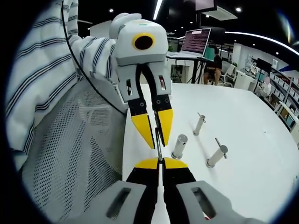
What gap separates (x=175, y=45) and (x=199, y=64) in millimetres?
3555

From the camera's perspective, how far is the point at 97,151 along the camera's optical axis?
0.595ft

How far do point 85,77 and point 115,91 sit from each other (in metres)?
0.12

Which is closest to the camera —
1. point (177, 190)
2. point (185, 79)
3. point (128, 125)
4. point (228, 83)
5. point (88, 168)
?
point (177, 190)

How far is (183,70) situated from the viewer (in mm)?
2070

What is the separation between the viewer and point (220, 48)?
3.94 m

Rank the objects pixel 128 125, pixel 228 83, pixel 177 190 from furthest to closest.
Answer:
pixel 228 83 → pixel 128 125 → pixel 177 190

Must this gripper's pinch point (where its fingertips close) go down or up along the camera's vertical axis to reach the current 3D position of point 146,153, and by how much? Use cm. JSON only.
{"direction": "down", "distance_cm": 3.0}

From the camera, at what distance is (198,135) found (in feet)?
0.84

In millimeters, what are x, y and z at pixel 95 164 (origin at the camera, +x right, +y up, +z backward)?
(-125, -104, -155)

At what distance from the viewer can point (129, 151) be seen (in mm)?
217

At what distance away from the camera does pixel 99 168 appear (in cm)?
15.7

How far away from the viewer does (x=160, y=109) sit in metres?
0.13

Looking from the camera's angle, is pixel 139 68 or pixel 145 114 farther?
pixel 139 68

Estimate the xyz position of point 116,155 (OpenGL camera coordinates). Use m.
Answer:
(-0.101, -0.107, -0.227)

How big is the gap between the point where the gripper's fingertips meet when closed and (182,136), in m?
0.07

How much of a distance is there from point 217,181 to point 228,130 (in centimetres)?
18.9

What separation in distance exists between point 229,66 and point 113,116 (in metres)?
2.68

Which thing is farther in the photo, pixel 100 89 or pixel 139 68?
pixel 100 89

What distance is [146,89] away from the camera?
1.598ft

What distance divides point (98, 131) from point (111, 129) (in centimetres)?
4.8

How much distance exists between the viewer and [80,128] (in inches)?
6.34

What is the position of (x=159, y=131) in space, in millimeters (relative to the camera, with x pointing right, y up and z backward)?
(5, -23, -128)

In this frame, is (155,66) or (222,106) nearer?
(155,66)

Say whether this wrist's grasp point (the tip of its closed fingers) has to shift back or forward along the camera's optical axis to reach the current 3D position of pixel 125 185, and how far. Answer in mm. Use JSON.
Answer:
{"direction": "back", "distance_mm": 75}

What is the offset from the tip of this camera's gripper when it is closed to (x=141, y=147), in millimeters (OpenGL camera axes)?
(-39, -20, -103)

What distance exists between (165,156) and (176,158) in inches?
0.94
